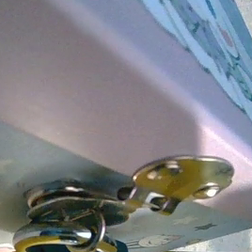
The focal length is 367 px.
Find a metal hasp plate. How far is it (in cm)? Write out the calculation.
Position in the image: (183, 178)
Opposite edges: (125, 201), (228, 161)
Size in the image = √((228 − 125)² + (201 − 161)²) = 110 px
Real size ≈ 2.1 cm
Distance from the camera = focal length × real size / size in the image = 367 × 2.1 / 110 = 7.0 cm
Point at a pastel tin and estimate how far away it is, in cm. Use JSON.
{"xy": [54, 57], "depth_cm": 4.0}
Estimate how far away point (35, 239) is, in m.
0.075
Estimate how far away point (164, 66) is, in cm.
4.7
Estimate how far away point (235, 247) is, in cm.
36.5
